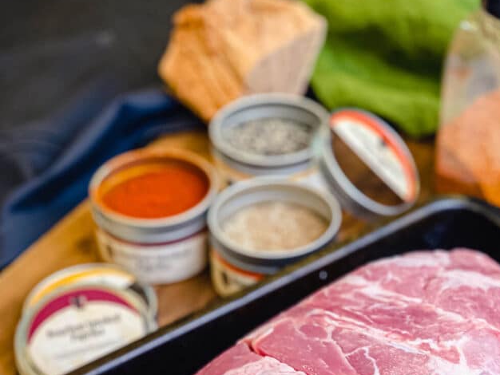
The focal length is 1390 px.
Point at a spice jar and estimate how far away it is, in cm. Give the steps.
Pixel: (153, 213)
Endpoints: (146, 149), (161, 283)
Apparent size = sqrt((161 - 146)^2 + (283 - 149)^2) = 135 px
Actual size: about 7.2 cm
Depth = focal length * actual size / apparent size = 1390 * 7.2 / 135 = 74.1 cm
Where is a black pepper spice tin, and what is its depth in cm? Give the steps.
Pixel: (259, 153)
Endpoints: (212, 148), (327, 122)
Apparent size = sqrt((327 - 212)^2 + (148 - 122)^2) = 118 px
Actual size: about 6.5 cm
Depth = focal length * actual size / apparent size = 1390 * 6.5 / 118 = 76.6 cm
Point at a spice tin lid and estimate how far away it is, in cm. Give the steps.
Pixel: (76, 328)
Endpoints: (15, 351), (146, 300)
Apparent size = sqrt((146 - 15)^2 + (351 - 300)^2) = 141 px
Actual size: about 6.9 cm
Depth = focal length * actual size / apparent size = 1390 * 6.9 / 141 = 68.0 cm
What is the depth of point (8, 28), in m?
0.94
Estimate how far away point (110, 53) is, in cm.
88.7
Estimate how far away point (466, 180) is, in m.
0.76
